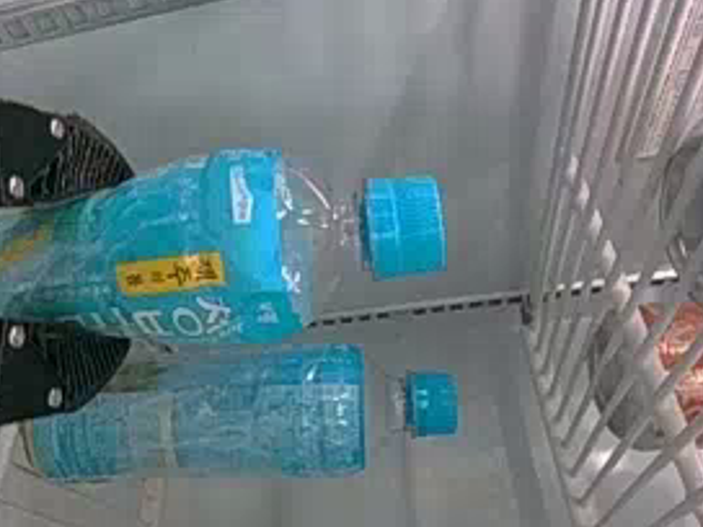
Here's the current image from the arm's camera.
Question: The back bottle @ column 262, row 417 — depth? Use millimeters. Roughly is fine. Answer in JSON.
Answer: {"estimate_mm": 252}

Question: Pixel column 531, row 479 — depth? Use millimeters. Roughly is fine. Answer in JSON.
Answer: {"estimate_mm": 398}

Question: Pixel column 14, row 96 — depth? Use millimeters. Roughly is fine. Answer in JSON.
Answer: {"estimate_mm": 255}

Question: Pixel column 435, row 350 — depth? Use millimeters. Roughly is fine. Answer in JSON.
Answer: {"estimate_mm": 446}

